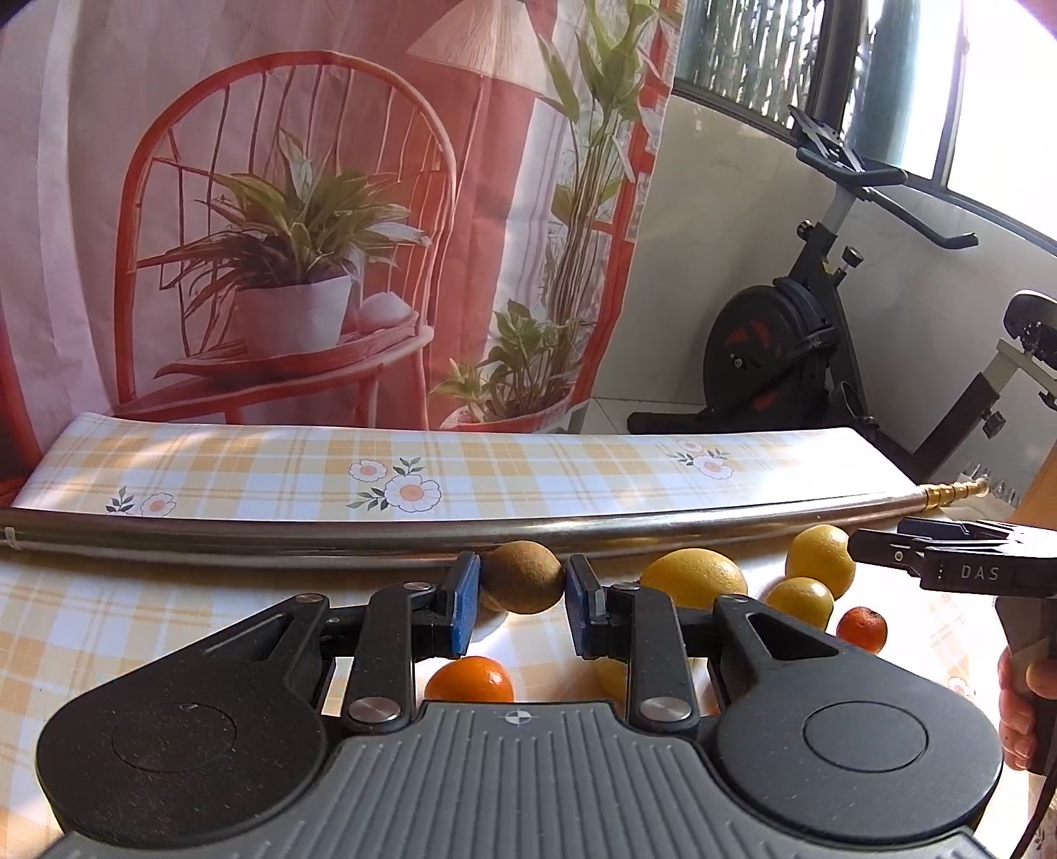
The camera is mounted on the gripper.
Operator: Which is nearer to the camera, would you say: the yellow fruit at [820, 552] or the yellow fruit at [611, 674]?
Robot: The yellow fruit at [611, 674]
